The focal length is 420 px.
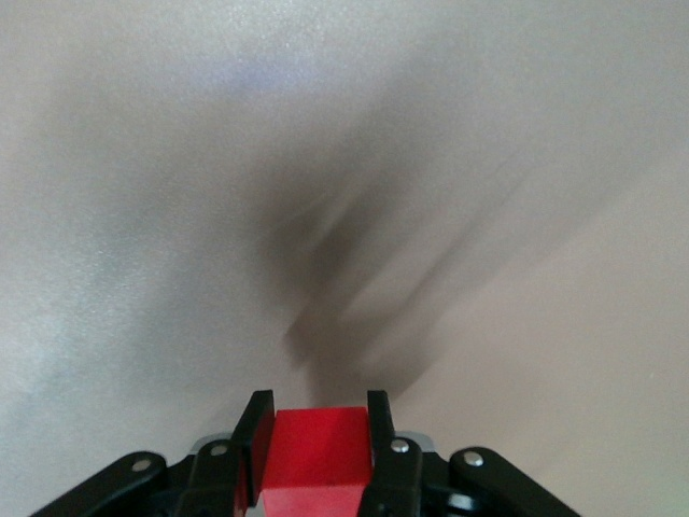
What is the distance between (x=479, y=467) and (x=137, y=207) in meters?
0.131

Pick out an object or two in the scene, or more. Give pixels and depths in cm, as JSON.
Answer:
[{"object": "red cube", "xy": [314, 447], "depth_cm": 14.0}]

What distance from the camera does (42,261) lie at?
0.468 feet

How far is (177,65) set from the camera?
126 millimetres

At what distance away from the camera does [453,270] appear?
167mm

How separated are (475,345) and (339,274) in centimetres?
7.1

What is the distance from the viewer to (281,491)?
0.414 feet

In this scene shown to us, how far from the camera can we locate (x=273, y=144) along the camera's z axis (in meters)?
0.139

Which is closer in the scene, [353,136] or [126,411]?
[353,136]

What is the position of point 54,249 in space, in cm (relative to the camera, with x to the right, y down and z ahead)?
(-10.1, -0.4, 14.2)

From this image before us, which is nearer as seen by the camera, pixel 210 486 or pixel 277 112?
pixel 210 486

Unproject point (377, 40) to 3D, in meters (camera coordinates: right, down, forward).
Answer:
(0.010, -0.070, 0.131)

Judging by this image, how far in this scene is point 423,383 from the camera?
0.188 m

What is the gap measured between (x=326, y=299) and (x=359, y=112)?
0.071m

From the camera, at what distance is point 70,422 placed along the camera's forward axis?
0.170 metres

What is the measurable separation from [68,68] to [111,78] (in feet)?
0.039

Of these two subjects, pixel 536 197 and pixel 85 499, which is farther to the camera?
pixel 536 197

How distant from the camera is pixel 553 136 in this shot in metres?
0.152
